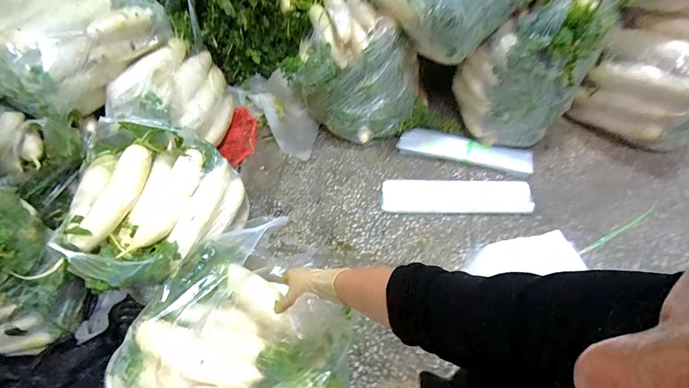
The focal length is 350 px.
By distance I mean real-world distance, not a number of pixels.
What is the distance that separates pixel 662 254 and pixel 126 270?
1182 mm

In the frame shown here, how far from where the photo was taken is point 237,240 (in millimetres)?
728

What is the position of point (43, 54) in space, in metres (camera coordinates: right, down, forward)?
(-0.677, -0.314, 0.797)

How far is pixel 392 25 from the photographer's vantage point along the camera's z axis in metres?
0.96

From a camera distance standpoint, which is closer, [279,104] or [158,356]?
[158,356]

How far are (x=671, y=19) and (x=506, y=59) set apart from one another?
39.9 cm

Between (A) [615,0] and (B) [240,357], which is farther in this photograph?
(A) [615,0]

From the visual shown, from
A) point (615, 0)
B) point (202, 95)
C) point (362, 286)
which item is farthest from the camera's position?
point (202, 95)

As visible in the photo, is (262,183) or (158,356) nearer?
(158,356)

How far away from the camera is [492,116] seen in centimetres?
102.1

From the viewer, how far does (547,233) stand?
91.2 cm

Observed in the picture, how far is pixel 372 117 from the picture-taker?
43.88 inches

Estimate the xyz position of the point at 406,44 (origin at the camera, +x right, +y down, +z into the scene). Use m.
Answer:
(0.192, -0.464, 1.098)

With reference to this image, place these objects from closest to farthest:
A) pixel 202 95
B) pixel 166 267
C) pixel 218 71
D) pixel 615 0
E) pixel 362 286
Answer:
1. pixel 362 286
2. pixel 166 267
3. pixel 615 0
4. pixel 202 95
5. pixel 218 71

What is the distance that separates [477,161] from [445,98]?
1.216ft

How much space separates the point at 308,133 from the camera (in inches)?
46.92

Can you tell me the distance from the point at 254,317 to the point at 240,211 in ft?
0.93

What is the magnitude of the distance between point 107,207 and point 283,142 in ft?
1.95

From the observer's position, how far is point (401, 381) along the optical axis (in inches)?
29.98

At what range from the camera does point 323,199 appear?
1079 mm

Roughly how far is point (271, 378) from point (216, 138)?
0.70 metres

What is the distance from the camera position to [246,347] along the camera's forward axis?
0.62 m

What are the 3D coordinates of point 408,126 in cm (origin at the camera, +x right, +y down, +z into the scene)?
(20.7, -22.1, 115.2)
